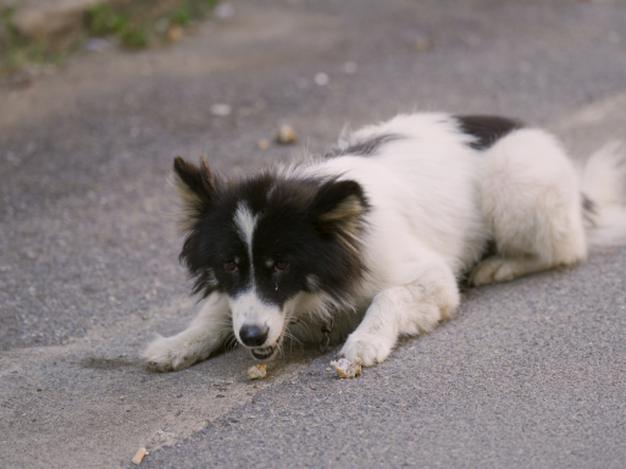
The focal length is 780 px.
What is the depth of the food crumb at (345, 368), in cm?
390.3
